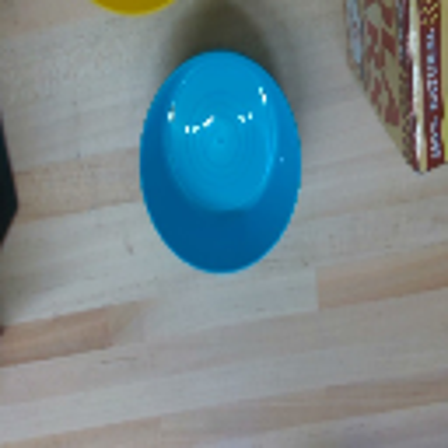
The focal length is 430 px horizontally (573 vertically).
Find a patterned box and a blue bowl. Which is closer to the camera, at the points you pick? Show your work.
Patterned box: at (397, 50), depth ≈ 26.8 cm
Blue bowl: at (222, 169), depth ≈ 40.1 cm
Comparison: 26.8 < 40.1
Closer to the camera: patterned box
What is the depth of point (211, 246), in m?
0.386
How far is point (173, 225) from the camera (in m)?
0.385
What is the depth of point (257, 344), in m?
0.443
